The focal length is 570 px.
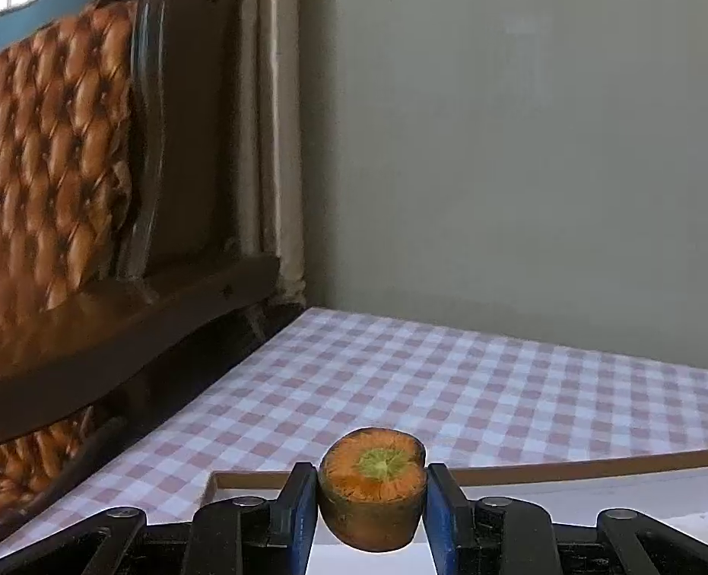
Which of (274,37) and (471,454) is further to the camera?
(274,37)

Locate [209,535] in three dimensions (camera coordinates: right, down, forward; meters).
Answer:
(-0.024, 0.040, 0.085)

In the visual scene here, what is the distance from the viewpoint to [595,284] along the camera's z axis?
0.528 m

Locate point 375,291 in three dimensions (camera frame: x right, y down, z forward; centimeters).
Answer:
(2.4, 0.5, 63.7)

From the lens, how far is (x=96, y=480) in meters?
0.324

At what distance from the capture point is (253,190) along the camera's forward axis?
0.602m

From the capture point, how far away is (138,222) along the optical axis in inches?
19.38

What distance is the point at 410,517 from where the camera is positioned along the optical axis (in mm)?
134

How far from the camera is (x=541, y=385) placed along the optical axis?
0.442 metres

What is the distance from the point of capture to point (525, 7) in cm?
48.6

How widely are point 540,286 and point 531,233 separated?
5.5cm

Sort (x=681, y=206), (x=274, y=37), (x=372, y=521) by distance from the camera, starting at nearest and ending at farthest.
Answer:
(x=372, y=521), (x=681, y=206), (x=274, y=37)

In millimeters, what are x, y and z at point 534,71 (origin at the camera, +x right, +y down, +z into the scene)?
(171, -211, 501)

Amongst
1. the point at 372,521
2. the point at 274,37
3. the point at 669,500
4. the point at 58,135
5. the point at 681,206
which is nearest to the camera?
the point at 372,521

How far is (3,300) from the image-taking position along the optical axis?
534 mm

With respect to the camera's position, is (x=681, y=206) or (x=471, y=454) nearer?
(x=471, y=454)

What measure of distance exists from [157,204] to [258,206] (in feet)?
0.455

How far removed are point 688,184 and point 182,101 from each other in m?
0.480

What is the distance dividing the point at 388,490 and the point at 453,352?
14.92 inches

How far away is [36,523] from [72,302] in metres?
0.216

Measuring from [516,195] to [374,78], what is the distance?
191 millimetres

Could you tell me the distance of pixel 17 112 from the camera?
54.4 centimetres
